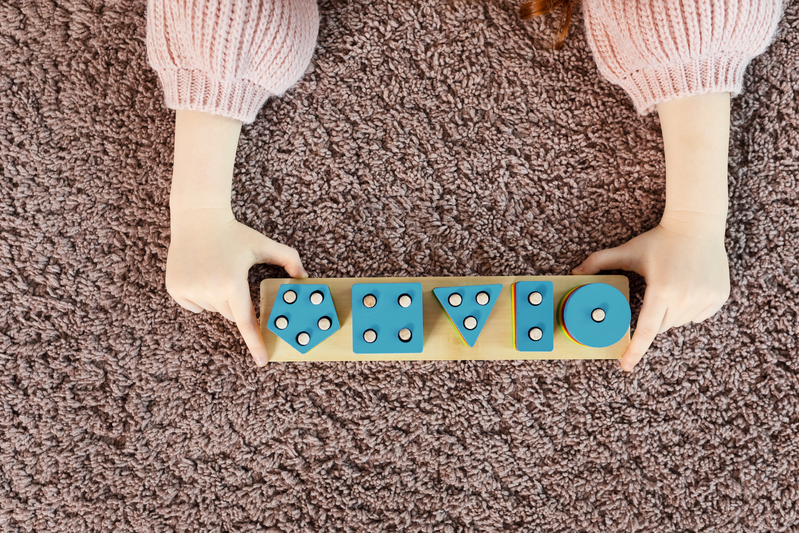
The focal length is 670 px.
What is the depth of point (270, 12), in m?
0.514
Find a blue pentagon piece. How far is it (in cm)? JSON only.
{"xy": [304, 316], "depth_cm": 52.2}
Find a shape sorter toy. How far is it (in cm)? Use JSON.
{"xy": [439, 320], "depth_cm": 54.0}
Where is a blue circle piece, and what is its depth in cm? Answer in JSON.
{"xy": [588, 324], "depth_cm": 51.0}
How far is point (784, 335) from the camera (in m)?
0.561
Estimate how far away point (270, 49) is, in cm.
52.1
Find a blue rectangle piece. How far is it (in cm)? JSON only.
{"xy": [387, 318], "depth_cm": 51.7}
